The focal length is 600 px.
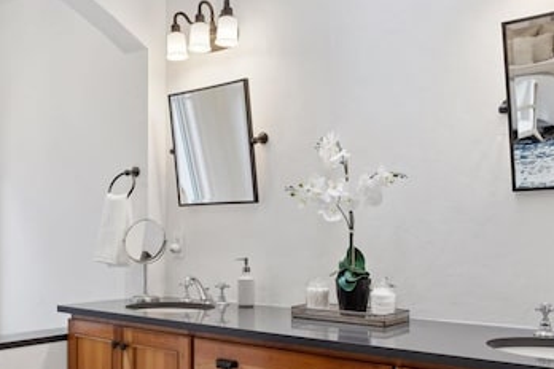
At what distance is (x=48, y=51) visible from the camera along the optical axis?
148 inches

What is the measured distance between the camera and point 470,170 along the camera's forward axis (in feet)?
7.28

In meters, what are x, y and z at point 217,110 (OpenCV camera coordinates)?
(-0.29, -0.35, 2.94)

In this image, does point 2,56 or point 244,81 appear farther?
point 2,56

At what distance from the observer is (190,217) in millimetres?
3072

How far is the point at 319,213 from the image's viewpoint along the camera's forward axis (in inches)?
102

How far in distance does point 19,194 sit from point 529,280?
3.13 m

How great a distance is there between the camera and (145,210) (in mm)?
3098

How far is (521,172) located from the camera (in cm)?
209

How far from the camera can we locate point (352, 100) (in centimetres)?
254

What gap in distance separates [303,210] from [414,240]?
54 cm

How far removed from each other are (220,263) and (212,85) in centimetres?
88

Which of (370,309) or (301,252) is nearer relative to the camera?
(370,309)

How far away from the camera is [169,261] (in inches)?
123

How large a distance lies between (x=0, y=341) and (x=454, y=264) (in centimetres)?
187

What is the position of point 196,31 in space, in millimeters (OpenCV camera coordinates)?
(-385, -728, 2912)

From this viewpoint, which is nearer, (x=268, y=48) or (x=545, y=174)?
(x=545, y=174)

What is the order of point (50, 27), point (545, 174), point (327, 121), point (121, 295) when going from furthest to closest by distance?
point (50, 27) > point (121, 295) > point (327, 121) > point (545, 174)

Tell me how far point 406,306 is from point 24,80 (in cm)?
292

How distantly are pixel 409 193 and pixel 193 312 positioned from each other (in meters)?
1.05

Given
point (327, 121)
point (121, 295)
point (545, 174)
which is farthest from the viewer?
point (121, 295)

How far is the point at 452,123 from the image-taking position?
7.46 feet

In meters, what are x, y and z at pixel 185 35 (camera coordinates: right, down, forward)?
(-0.46, -0.75, 3.09)
